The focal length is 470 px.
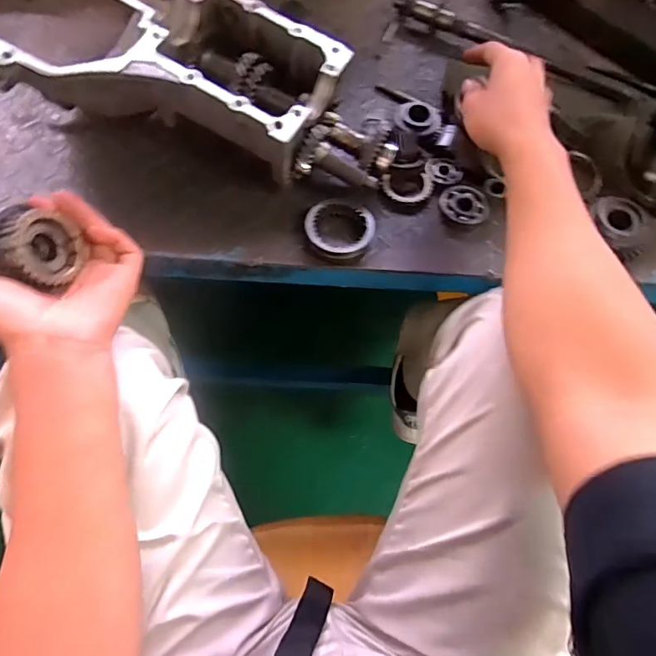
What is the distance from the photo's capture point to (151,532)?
36.4cm

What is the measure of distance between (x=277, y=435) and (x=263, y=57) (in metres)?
0.80

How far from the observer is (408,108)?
57.4 cm

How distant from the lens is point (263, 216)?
1.690 feet

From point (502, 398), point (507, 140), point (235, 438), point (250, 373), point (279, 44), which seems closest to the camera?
point (502, 398)

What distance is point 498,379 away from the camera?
1.256ft

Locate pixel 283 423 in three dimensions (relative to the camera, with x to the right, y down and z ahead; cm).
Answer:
(-10.4, 22.3, 110.5)

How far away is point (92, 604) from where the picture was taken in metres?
0.32

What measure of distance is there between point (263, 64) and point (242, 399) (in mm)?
725

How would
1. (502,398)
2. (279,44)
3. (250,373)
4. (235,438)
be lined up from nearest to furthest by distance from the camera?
(502,398)
(279,44)
(250,373)
(235,438)

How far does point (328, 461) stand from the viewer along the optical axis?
1117mm

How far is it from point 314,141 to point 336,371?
569mm

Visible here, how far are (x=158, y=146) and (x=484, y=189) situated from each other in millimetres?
380

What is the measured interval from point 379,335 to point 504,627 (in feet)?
2.03

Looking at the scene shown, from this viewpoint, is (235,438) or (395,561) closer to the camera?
(395,561)

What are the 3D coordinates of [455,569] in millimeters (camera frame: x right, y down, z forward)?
(109, 206, 404)

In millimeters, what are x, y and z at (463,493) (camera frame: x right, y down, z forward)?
(115, 139, 399)

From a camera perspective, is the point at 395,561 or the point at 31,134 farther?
the point at 31,134

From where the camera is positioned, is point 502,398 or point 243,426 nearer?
point 502,398

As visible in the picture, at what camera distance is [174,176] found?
1.769 feet

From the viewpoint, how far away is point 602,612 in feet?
0.78

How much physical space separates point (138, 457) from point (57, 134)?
41.3 cm

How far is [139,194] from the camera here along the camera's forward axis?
0.53 m
